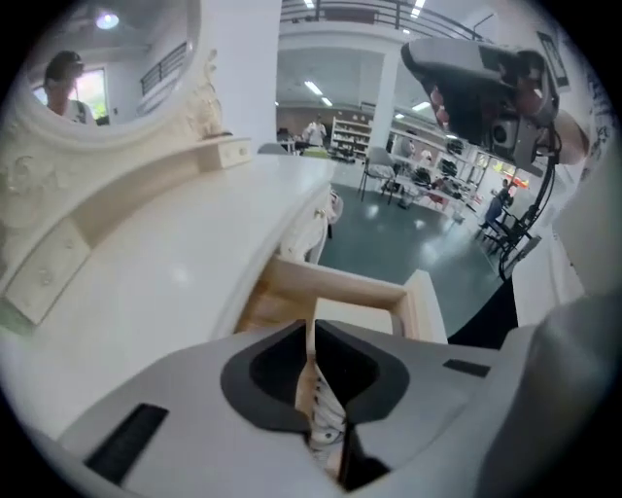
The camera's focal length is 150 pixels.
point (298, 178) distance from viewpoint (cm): 32.5
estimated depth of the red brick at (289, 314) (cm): Not in view.
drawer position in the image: (423, 306)
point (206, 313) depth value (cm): 9.4
